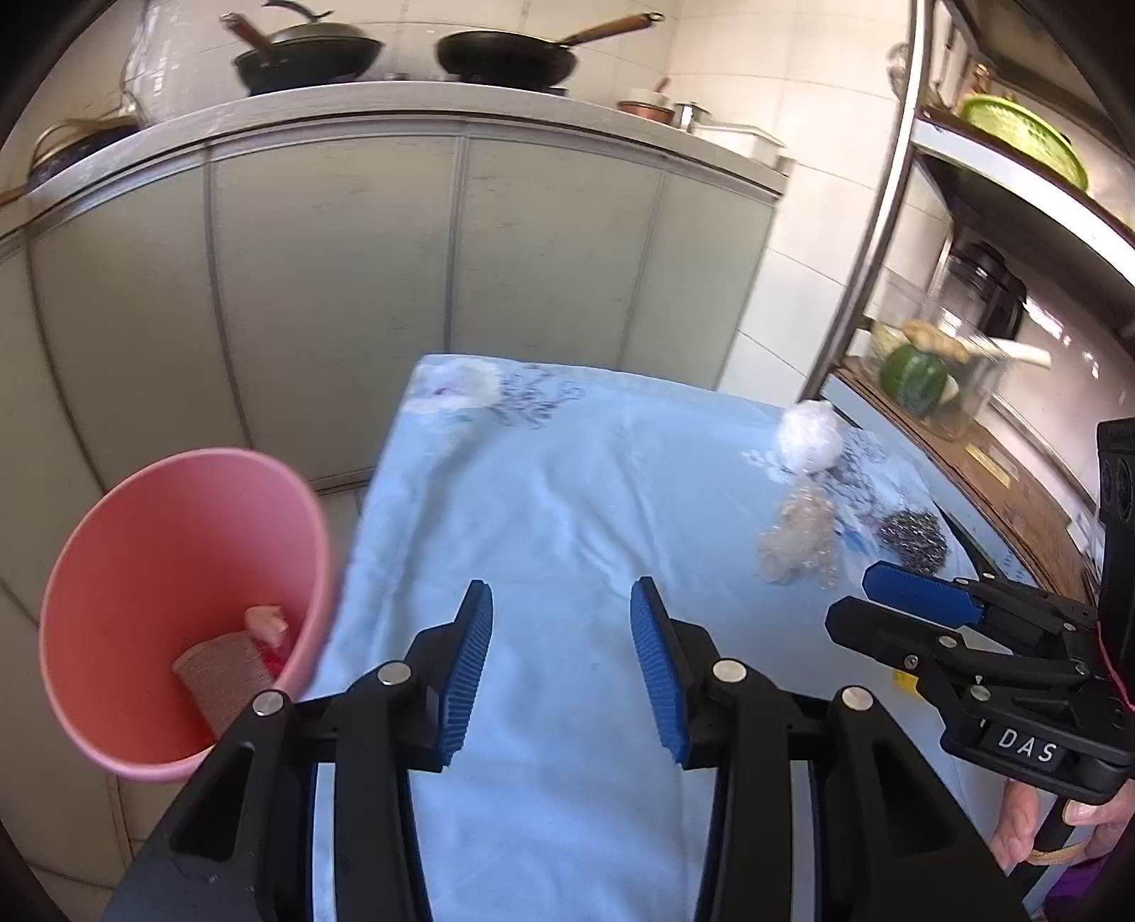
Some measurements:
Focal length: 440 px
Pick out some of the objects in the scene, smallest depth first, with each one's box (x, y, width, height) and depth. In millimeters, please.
- white mesh ball: [775, 401, 68, 73]; 316 mm
- green squash: [880, 345, 68, 73]; 398 mm

